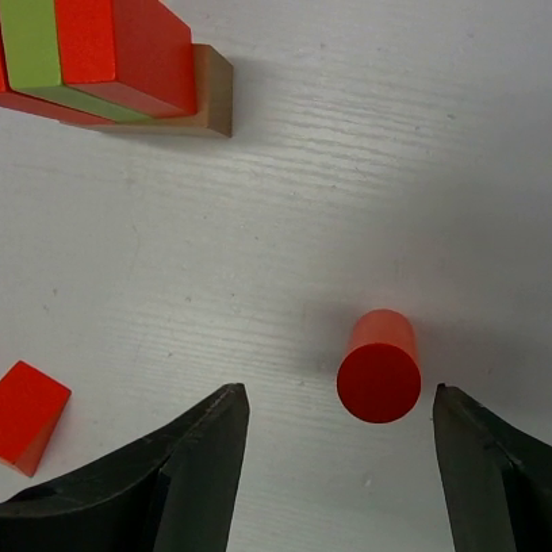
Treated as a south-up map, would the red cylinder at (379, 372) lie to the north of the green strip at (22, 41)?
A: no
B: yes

B

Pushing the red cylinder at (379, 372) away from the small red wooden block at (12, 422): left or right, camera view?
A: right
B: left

A

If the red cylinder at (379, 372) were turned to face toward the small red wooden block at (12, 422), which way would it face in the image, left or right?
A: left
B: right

A

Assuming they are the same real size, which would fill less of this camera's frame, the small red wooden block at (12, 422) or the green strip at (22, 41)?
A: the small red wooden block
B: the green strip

A

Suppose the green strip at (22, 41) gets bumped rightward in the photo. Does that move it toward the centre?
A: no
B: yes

B

